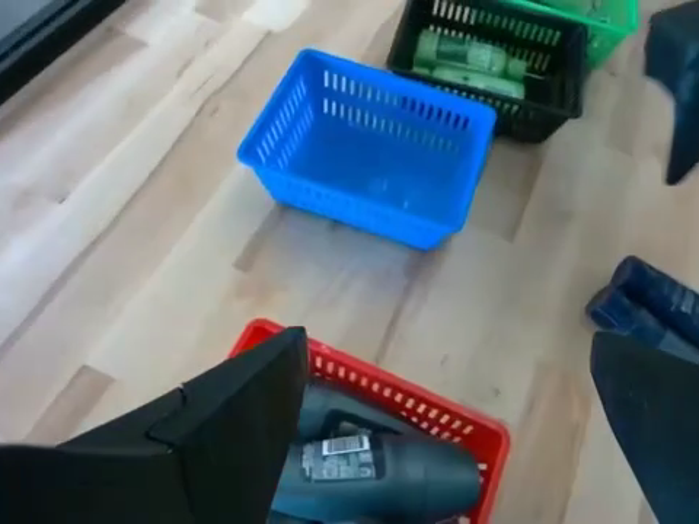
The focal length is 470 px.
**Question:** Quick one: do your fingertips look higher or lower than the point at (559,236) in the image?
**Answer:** Lower

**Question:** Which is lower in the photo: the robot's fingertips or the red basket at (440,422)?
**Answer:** The red basket at (440,422)

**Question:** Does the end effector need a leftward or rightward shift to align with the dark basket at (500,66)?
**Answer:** Right

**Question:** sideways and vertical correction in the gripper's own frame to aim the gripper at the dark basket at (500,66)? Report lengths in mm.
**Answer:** Right 69 mm, up 80 mm

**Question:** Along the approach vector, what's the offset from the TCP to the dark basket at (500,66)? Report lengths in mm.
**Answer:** ~354 mm

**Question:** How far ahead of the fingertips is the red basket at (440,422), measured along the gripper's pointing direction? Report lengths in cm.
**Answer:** ~11.6 cm

